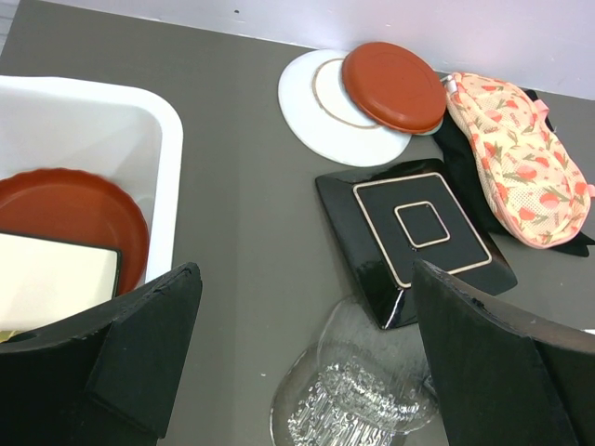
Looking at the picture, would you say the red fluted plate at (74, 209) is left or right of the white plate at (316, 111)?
Left.
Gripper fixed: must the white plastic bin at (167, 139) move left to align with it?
No.
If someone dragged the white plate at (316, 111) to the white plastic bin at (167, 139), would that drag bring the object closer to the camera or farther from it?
Closer.
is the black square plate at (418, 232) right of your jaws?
Yes.
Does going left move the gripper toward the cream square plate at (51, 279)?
Yes.
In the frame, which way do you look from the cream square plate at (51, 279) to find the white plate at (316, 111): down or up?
Up.
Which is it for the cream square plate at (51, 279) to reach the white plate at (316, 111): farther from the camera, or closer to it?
Farther.
